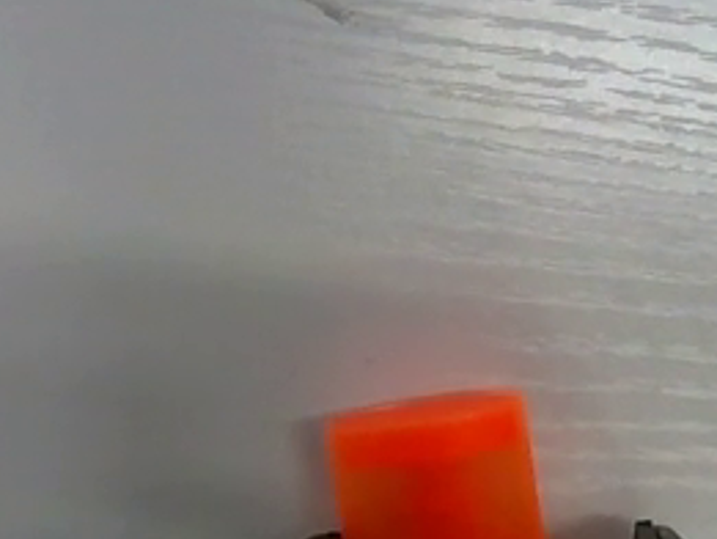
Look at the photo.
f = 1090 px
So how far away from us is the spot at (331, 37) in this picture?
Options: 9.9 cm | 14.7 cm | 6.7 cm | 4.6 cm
14.7 cm
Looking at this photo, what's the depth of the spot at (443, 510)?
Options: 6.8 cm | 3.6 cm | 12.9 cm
12.9 cm
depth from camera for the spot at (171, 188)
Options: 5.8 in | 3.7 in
5.8 in
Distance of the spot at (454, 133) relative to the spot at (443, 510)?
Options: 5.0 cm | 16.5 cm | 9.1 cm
5.0 cm
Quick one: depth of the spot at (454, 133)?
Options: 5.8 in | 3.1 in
5.8 in
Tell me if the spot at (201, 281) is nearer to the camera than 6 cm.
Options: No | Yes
No
